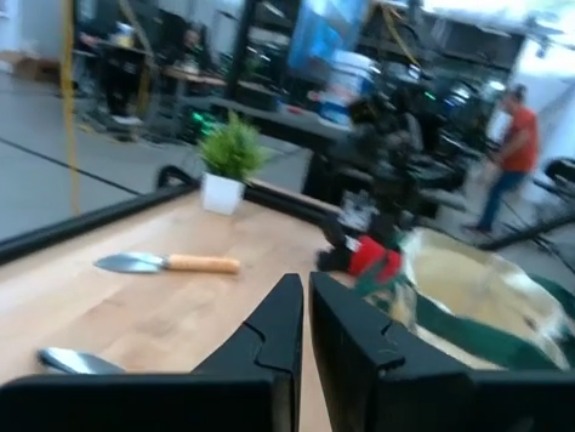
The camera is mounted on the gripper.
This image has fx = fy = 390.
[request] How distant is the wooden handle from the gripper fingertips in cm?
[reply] 39.2
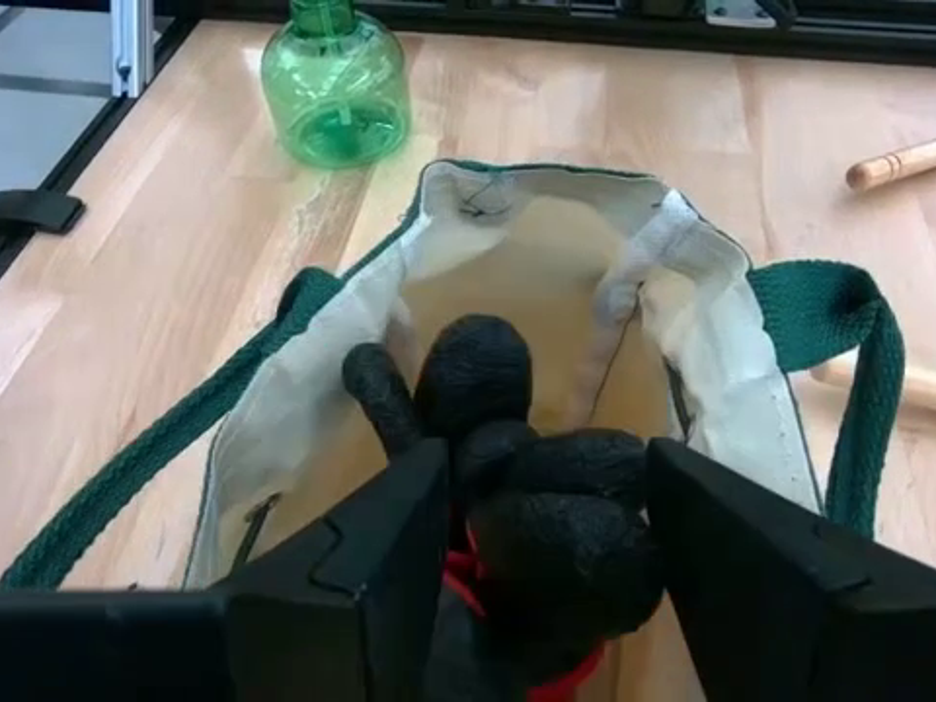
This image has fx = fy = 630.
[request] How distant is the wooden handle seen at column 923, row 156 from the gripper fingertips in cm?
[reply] 38.8
